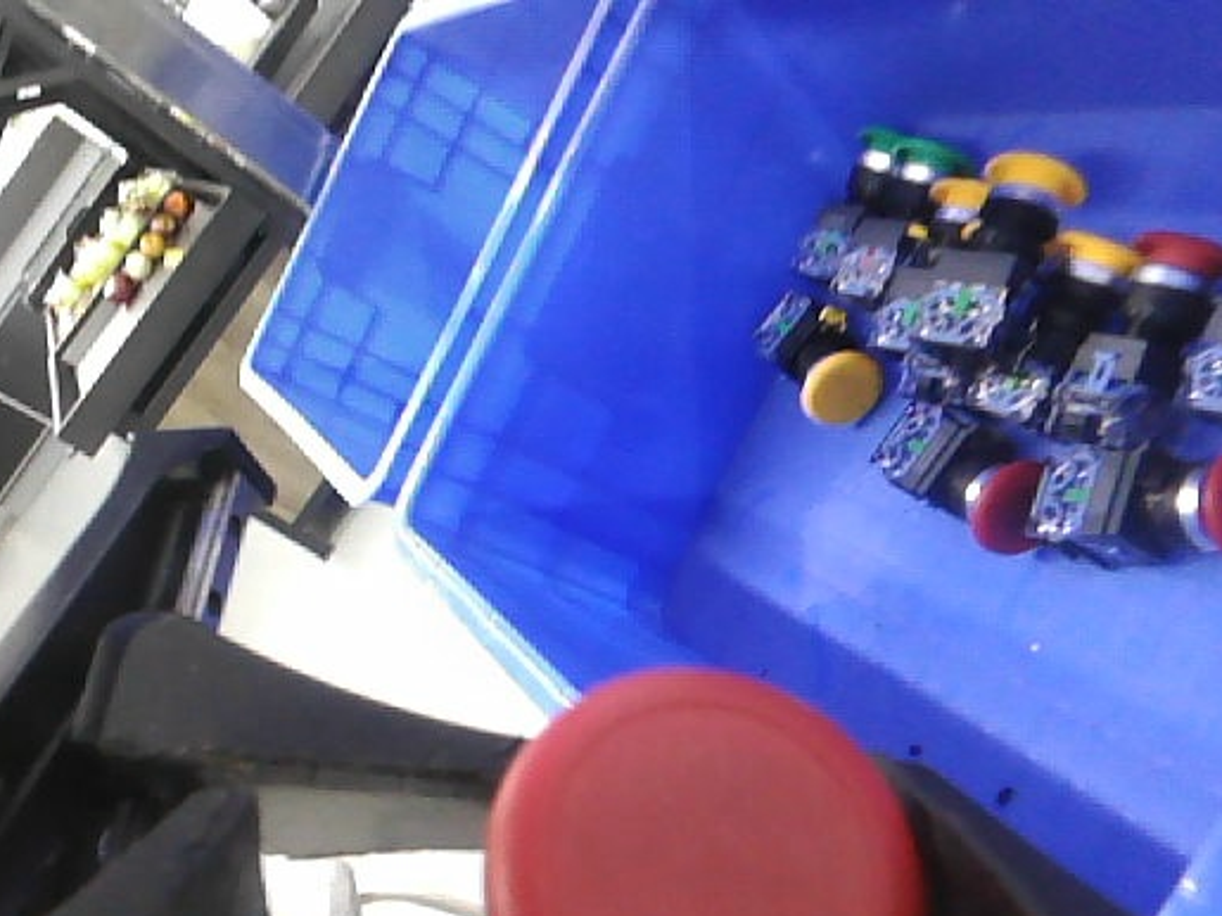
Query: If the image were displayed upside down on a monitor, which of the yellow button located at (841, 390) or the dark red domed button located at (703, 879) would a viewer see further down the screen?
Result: The yellow button.
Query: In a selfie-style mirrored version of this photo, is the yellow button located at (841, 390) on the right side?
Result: No.
